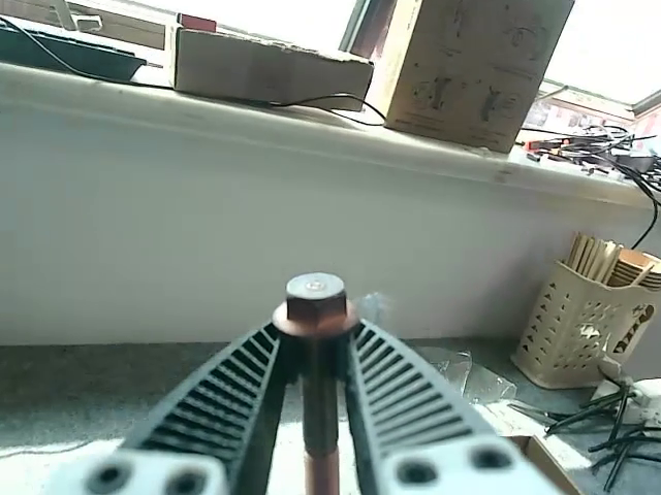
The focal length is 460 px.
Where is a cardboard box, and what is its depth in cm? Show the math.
Position in the image: (462, 64)
Endpoints: (384, 45), (542, 77)
Apparent span = √((542 − 384)² + (77 − 45)²) = 161 px
True span ≈ 18.6 cm
Depth = focal length × true span ÷ apparent span = 460 × 18.6 ÷ 161 = 53.1 cm
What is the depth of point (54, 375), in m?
0.445
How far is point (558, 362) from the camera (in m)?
0.593
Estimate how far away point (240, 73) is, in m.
0.429
